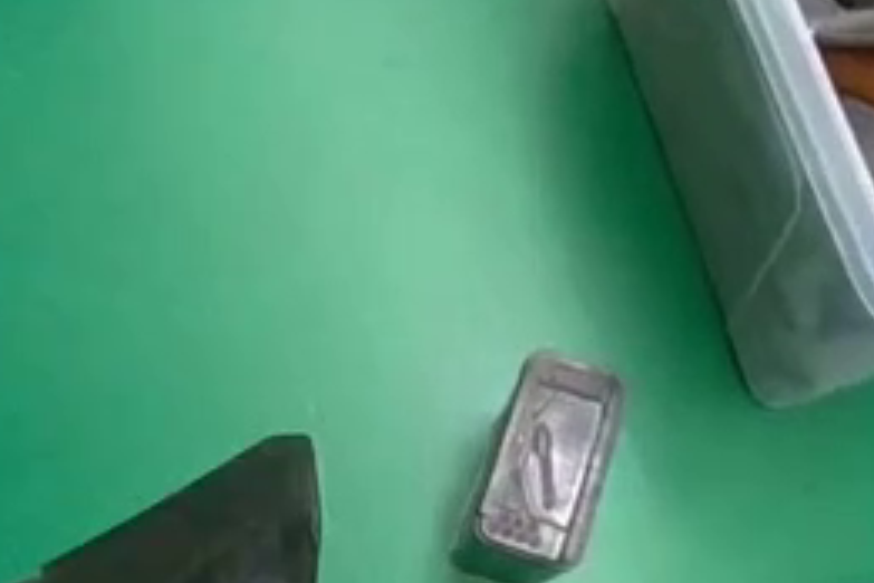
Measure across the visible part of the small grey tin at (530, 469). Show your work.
Real span ≈ 3.1 cm
Opposite edges: (490, 455), (598, 493)
Span in pixels = √((598 − 490)² + (493 − 455)²) = 114 px
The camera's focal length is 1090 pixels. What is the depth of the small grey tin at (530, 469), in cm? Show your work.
Depth = focal length × real span ÷ span in pixels = 1090 × 3.1 ÷ 114 = 29.6 cm
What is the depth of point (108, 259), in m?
0.384
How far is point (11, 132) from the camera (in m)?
0.394
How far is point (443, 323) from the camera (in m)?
0.396
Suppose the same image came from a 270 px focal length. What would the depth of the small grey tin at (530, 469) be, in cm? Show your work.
Depth = focal length × real span ÷ span in pixels = 270 × 3.1 ÷ 114 = 7.3 cm
